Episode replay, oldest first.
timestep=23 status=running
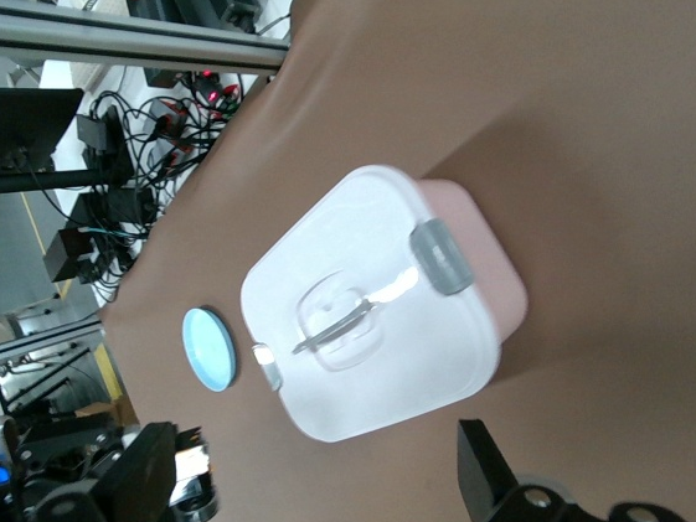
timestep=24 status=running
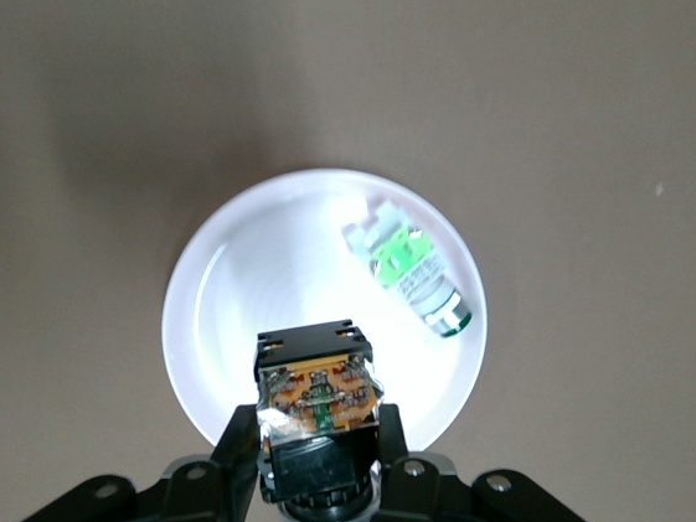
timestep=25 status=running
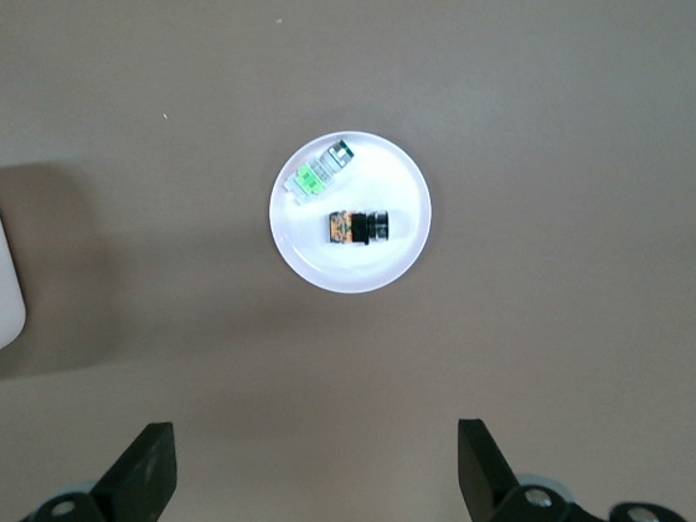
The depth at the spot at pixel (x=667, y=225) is 55.9 centimeters.
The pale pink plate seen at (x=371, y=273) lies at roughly 56.9 centimeters from the camera.
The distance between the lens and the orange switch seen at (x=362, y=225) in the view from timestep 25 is 53.5 centimeters.
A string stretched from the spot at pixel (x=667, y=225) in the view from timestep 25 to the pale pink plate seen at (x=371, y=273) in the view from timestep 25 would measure 35.2 centimeters.
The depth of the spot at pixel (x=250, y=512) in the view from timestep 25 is 64.1 centimeters.
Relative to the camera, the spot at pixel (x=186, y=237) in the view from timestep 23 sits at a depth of 101.7 centimeters.
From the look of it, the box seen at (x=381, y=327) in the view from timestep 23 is 48.1 centimeters from the camera.
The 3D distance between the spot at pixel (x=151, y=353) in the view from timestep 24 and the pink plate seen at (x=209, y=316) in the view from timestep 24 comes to 4.2 centimeters.
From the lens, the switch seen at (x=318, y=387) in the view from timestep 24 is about 13.8 centimeters away.
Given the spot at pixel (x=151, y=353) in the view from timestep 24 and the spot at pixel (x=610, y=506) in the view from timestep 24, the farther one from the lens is the spot at pixel (x=610, y=506) in the view from timestep 24.
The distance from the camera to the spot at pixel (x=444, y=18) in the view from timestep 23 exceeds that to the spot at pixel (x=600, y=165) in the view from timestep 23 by 7.5 centimeters.
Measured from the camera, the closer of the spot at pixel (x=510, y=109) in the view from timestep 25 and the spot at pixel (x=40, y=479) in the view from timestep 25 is the spot at pixel (x=510, y=109) in the view from timestep 25.
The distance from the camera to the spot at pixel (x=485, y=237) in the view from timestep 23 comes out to 50.7 centimeters.
